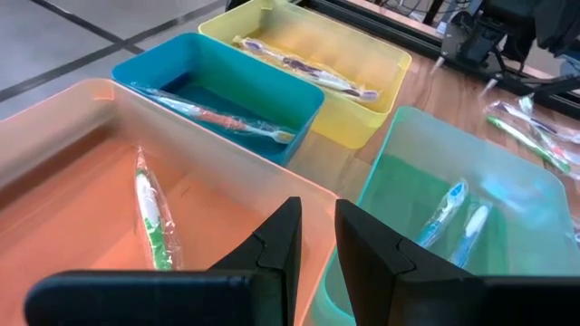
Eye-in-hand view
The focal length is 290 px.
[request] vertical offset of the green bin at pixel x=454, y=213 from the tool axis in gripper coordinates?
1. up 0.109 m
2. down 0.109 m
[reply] 2. down 0.109 m
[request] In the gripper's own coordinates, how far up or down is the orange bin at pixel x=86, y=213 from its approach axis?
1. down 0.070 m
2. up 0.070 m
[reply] 1. down 0.070 m
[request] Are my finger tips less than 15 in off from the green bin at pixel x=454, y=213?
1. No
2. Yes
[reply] 2. Yes
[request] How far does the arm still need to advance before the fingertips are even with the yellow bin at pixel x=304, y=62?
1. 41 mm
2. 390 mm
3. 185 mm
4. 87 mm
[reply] 2. 390 mm
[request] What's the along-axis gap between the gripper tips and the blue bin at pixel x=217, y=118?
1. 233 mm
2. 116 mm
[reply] 1. 233 mm
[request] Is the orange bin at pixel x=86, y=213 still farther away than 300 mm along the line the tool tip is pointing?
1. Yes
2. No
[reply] 2. No
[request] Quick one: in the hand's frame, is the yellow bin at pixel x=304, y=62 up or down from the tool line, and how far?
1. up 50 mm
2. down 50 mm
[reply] 1. up 50 mm
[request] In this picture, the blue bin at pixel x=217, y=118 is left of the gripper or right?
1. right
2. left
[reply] 2. left
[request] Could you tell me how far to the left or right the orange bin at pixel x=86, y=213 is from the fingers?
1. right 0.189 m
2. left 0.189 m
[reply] 2. left 0.189 m
